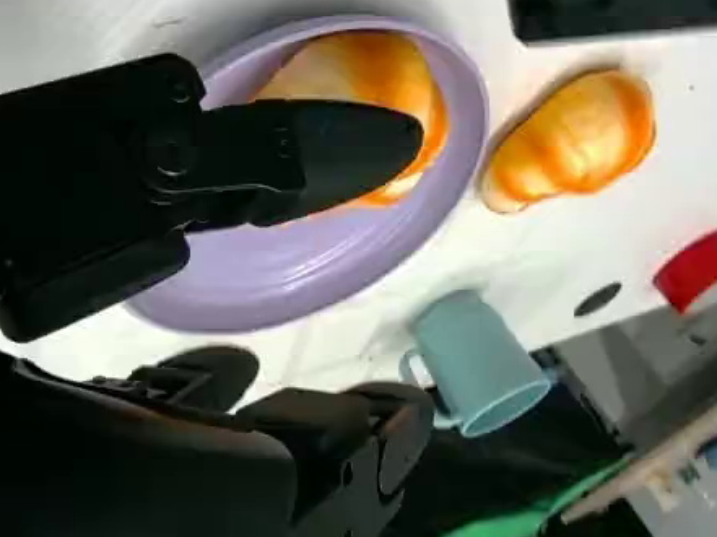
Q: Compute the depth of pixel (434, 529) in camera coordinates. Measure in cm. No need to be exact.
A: About 86 cm.
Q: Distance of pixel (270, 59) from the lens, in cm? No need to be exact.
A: Approximately 25 cm.
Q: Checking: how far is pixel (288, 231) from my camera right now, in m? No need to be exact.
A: About 0.34 m from the camera.
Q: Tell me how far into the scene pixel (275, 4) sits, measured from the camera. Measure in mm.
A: Roughly 241 mm.
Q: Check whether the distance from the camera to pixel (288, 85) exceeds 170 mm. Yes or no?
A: yes
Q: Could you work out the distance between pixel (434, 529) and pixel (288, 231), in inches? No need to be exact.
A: Estimated: 26 in.
